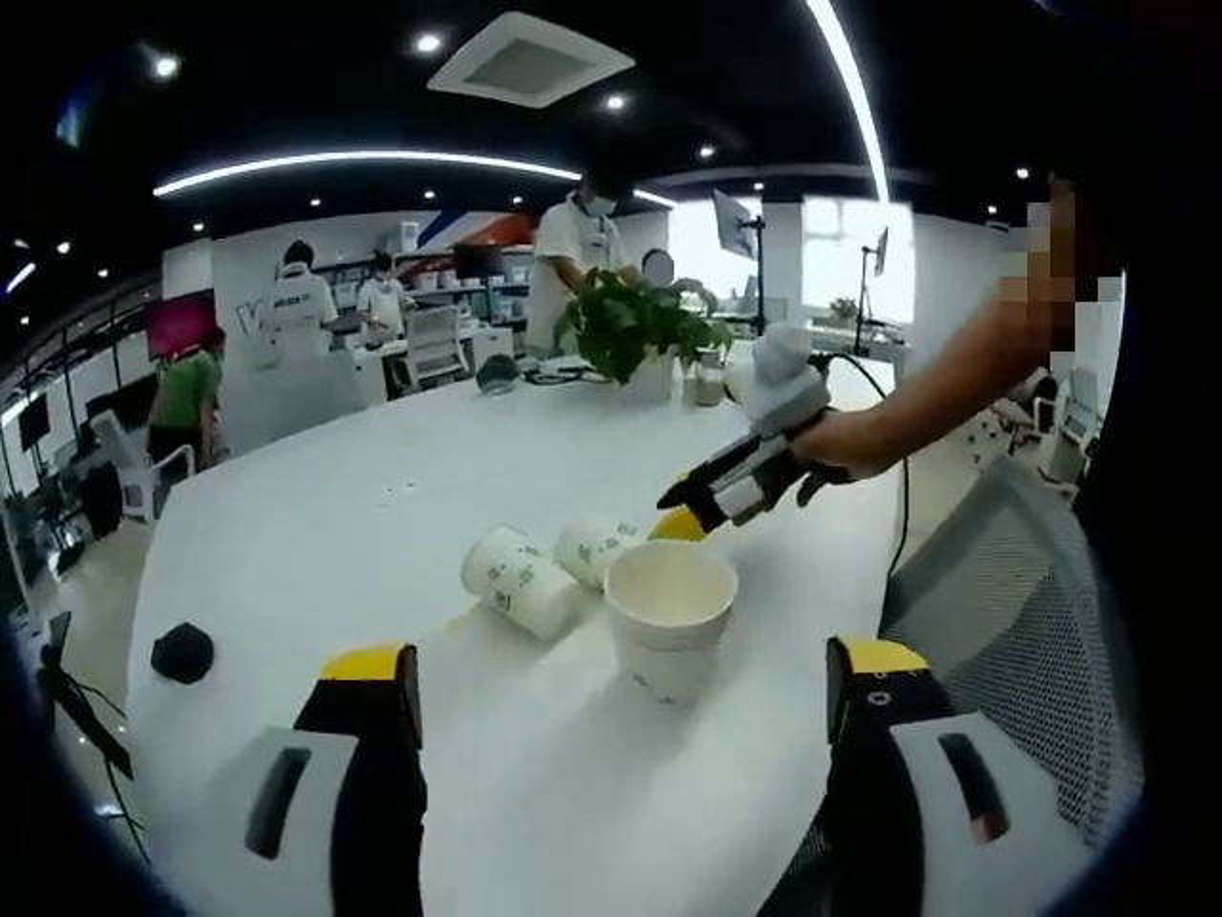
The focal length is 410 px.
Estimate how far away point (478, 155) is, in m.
3.052
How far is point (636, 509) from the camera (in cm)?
49.0
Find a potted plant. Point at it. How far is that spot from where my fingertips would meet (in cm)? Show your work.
Where the fingertips would meet: at (612, 614), depth ~ 12.4 cm
Potted plant: at (631, 325), depth ~ 78.0 cm
Ahead = object depth - fingertip depth = 78.0 - 12.4 = 65.6 cm
Right of the fingertips ~ 2.4 cm
Down from the fingertips ~ -31.4 cm
Straight-line distance = sqrt(ahead**2 + right**2 + down**2) = sqrt(65.6**2 + 2.4**2 + (-31.4)**2) = 72.8 cm
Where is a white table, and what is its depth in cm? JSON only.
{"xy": [325, 535], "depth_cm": 41.6}
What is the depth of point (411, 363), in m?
2.636
